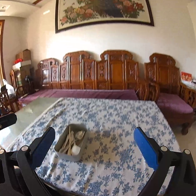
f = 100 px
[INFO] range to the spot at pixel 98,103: 88.2 centimeters
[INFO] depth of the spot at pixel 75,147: 39.9 centimeters
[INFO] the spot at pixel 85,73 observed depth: 160.1 centimeters
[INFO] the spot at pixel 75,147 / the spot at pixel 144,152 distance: 39.5 centimeters
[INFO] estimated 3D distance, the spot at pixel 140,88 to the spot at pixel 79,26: 145.9 centimeters
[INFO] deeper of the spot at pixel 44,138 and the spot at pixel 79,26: the spot at pixel 79,26
